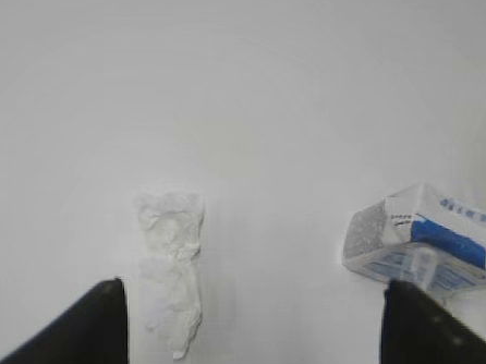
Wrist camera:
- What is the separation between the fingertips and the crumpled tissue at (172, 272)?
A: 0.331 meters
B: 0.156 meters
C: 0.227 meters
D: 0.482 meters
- C
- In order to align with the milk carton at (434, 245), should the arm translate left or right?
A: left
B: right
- B
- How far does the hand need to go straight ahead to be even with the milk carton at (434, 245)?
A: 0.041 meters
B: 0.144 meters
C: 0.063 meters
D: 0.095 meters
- B
